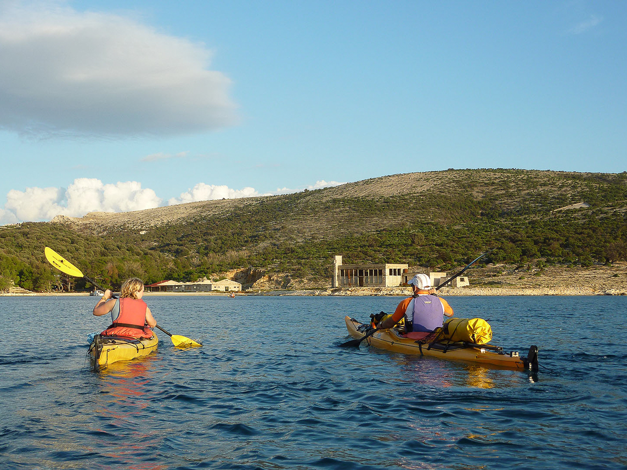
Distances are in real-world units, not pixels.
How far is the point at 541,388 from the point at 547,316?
22.1 m

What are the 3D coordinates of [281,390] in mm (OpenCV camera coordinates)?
(-617, 2965, 10684)

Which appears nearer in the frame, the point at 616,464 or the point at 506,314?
the point at 616,464

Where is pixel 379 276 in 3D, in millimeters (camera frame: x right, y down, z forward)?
(9218, 5862, 79086)

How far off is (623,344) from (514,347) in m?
3.69

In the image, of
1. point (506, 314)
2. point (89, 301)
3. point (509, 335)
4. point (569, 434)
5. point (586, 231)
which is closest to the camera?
point (569, 434)

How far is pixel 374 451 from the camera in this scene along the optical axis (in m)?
6.87

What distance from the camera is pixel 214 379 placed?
11926mm

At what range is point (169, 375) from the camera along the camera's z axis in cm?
1226

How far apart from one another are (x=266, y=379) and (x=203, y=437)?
172 inches

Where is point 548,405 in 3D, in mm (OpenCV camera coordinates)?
(3817, 2768, 9231)

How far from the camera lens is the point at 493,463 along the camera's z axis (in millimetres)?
6399

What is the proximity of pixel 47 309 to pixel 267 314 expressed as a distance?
19886 mm

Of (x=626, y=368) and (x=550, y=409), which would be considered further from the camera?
(x=626, y=368)

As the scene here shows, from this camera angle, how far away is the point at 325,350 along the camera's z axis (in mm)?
17042

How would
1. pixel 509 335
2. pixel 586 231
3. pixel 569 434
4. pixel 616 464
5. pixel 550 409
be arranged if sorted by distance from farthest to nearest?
pixel 586 231 → pixel 509 335 → pixel 550 409 → pixel 569 434 → pixel 616 464

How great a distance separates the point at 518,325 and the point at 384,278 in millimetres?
53310

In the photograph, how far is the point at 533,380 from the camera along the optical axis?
11053 mm

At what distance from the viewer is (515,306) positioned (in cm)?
4116

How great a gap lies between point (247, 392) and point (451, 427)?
410cm

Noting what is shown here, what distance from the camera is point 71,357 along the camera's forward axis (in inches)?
614

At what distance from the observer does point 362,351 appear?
54.2 feet

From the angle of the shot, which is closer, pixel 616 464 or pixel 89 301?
pixel 616 464
